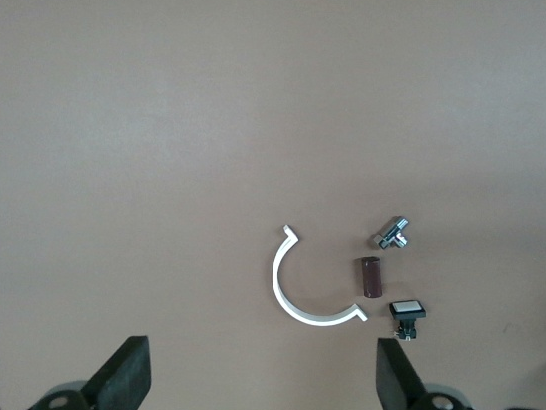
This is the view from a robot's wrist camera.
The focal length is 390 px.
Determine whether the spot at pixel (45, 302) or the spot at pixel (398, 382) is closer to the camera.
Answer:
The spot at pixel (398, 382)
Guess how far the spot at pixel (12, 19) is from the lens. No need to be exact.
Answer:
0.59 m
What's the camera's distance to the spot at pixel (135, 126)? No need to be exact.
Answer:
0.61 m
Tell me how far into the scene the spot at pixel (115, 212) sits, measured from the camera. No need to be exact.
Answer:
0.63 m
